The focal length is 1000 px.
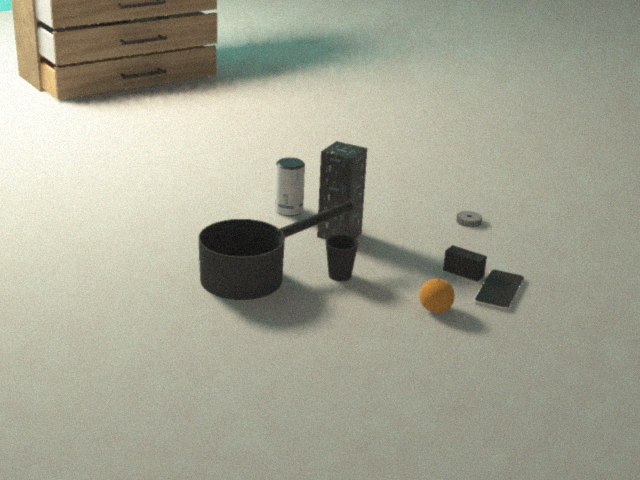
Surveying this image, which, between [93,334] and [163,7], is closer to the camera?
[93,334]

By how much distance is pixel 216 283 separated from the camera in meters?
1.927

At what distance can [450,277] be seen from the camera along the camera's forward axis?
204.9 centimetres

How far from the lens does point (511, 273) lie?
2058 mm

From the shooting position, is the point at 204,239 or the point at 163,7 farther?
the point at 163,7

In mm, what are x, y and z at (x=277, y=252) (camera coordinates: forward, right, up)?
(1927, -82, -24)

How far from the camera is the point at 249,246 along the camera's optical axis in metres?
2.060

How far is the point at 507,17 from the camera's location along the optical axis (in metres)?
4.058

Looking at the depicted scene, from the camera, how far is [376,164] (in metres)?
2.582

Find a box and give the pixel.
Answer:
(342, 188)

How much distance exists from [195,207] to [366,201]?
1.327ft

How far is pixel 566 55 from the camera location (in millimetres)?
3586

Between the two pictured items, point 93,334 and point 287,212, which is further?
point 287,212

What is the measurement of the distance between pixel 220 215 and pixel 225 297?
377 mm

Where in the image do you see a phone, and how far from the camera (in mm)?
(499, 290), 1991 mm

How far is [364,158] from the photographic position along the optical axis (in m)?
2.124

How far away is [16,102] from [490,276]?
1.568 m

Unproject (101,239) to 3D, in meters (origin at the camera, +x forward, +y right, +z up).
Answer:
(2.136, -0.468, 0.001)

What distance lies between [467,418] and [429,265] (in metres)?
0.528
